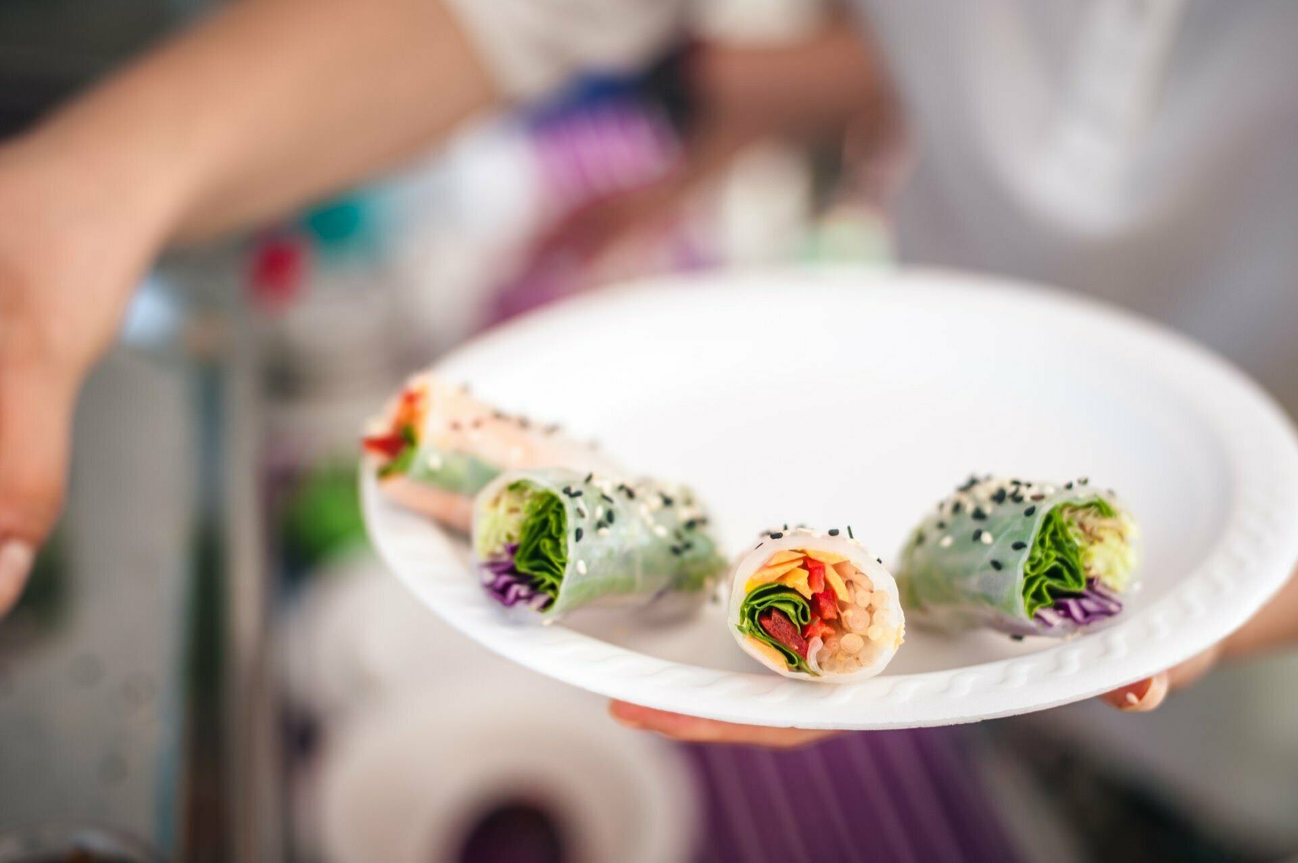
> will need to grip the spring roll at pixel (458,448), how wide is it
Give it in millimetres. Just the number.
36
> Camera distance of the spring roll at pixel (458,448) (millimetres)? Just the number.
296
